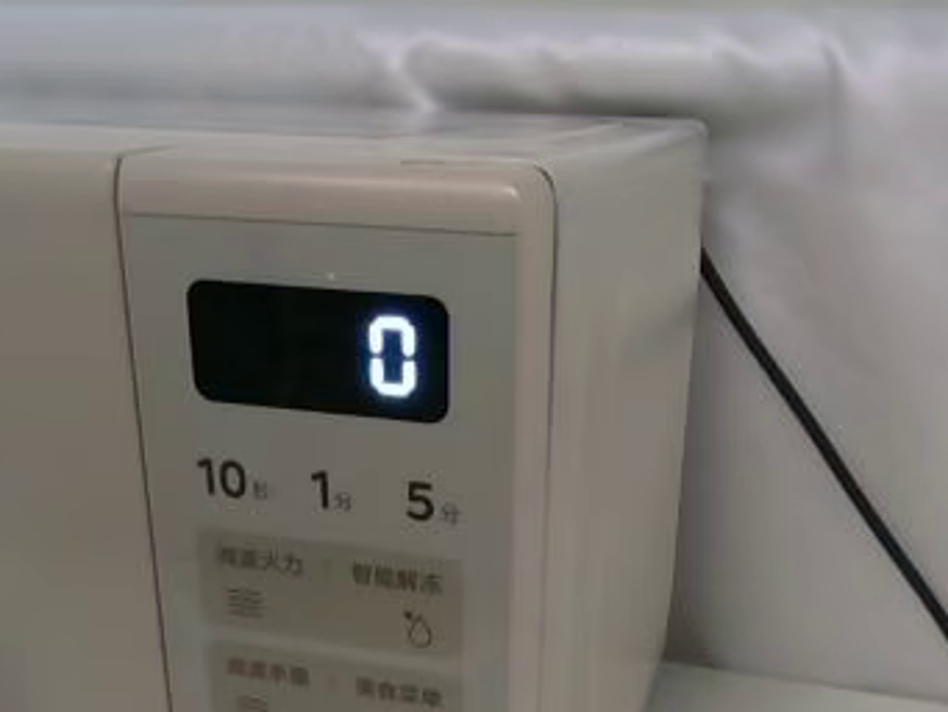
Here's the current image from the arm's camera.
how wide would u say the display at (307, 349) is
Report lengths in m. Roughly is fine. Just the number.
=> 0.02
